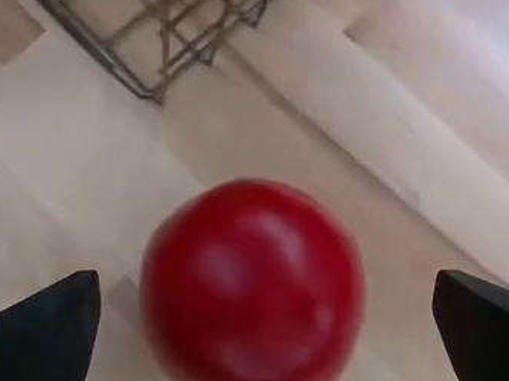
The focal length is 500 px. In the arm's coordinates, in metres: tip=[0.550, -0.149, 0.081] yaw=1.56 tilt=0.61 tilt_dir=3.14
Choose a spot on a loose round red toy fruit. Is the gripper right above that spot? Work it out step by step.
Loose round red toy fruit: at (253, 296)
Going straight down, the gripper lands at: (273, 303)
Error right in the picture ~ -0.006 m
Error up in the picture ~ 0.002 m
Picture right, in the arm's axes = (cos(yaw), sin(yaw)) = (cos(1.56), sin(1.56)) = (0.011, 1.000)
Picture up, in the arm's axes = (-sin(yaw), cos(yaw)) = (-1.000, 0.011)
Move = error right * picture right + error up * picture up = -0.006 * (0.011, 1.000) + 0.002 * (-1.000, 0.011) = (-0.002, -0.006) m
New position = tip + move = (0.550, -0.149) + (-0.002, -0.006) = (0.548, -0.155) m
Distance to move = sqrt((-0.002)**2 + (-0.006)**2) = 0.006 m
Lined up (within 0.02 m)? 0.006 < 0.02, so yes
